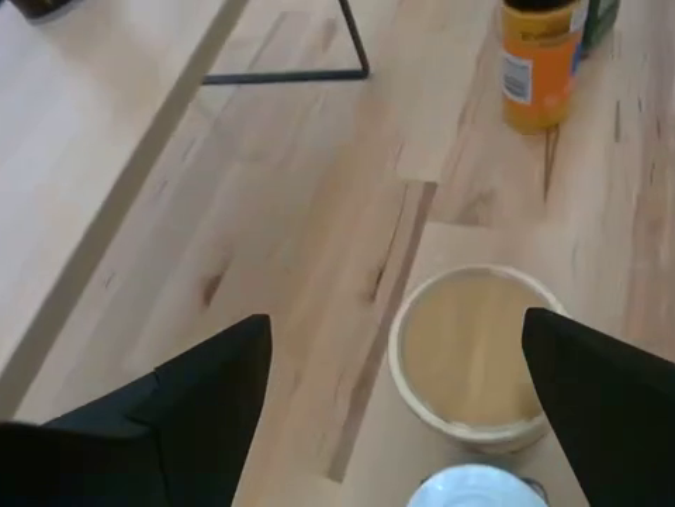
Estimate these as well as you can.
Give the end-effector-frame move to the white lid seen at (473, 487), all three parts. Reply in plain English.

0.9 inches right, 1.9 inches down and 0.0 inches forward, relative to the hand.

